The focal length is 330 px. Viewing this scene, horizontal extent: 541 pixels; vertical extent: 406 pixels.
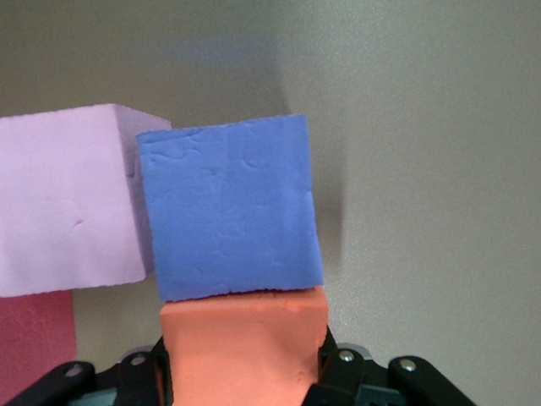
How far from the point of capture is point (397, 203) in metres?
0.17

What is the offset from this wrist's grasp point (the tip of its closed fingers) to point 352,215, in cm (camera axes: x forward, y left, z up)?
(1.0, -5.3, 5.4)

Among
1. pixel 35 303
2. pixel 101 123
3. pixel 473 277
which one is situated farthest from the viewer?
pixel 473 277

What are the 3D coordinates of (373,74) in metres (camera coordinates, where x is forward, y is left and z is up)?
(0.163, -0.050, 0.065)

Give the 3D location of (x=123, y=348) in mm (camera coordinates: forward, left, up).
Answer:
(187, 86, -83)

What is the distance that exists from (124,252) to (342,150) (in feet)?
0.37

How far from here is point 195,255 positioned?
0.382 feet

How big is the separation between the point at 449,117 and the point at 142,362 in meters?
0.17

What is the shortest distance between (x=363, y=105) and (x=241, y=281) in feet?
0.35

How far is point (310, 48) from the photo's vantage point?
0.16m

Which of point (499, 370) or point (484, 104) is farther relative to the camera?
point (499, 370)

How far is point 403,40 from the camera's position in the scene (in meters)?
0.16

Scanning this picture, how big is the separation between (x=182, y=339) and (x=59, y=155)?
78 millimetres

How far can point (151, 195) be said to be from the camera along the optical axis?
114 millimetres

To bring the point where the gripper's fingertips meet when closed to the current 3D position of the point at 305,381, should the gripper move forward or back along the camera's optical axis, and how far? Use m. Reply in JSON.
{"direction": "back", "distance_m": 0.041}

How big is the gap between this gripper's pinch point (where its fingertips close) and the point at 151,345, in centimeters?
6.6

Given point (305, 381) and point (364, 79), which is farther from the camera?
point (364, 79)

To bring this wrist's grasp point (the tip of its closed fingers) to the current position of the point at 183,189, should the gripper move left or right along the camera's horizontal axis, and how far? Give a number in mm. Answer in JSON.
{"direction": "left", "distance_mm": 20}

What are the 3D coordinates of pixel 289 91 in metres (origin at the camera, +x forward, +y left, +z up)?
(0.165, -0.009, 0.057)

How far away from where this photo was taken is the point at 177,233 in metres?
0.12

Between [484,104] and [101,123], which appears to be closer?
[101,123]

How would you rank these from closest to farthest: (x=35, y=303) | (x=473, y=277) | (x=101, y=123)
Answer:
(x=101, y=123) < (x=35, y=303) < (x=473, y=277)

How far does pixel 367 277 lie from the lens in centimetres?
17.8

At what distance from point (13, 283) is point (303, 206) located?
4.25 inches

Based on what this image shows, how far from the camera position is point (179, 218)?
0.376 ft

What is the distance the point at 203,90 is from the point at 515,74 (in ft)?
0.51

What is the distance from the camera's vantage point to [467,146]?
0.548 feet
